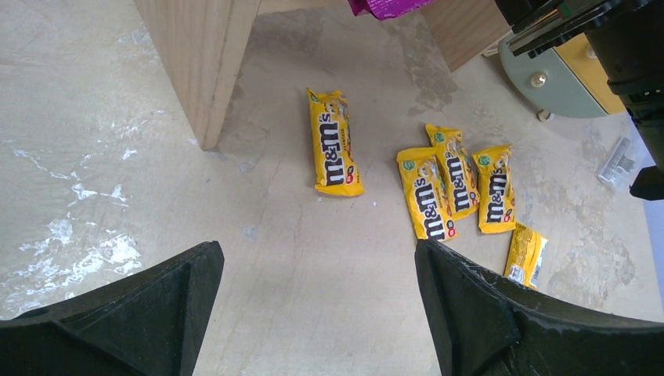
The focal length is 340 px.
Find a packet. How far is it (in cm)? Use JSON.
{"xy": [337, 172], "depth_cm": 37.0}
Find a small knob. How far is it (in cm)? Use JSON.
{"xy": [538, 80], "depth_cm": 49.9}
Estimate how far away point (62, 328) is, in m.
0.061
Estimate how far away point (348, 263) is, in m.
0.375
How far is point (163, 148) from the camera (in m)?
0.319
